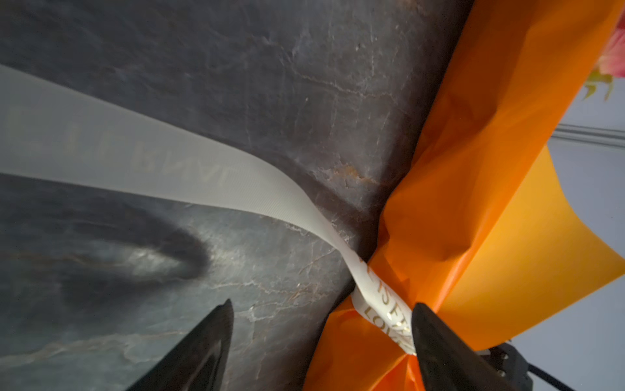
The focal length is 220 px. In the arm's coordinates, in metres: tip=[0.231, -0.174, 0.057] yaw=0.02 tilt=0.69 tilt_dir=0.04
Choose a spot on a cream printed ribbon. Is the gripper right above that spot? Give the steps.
Cream printed ribbon: at (70, 139)
Where the gripper would land: (263, 259)
Offset right in the picture ≈ -0.053 m
Offset up in the picture ≈ 0.072 m
Picture right, in the arm's axes = (cos(yaw), sin(yaw)) = (cos(0.02), sin(0.02)) = (1.000, 0.020)
Picture up, in the arm's axes = (-sin(yaw), cos(yaw)) = (-0.020, 1.000)
Move = offset right × picture right + offset up × picture up = -0.053 × (1.000, 0.020) + 0.072 × (-0.020, 1.000) = (-0.054, 0.071) m
Target = tip + move = (0.231, -0.174) + (-0.054, 0.071) = (0.177, -0.103) m
Length of the move = √((-0.054)² + 0.071²) = 0.089 m
Lined up (within 0.02 m)? 0.089 ≥ 0.02, so no
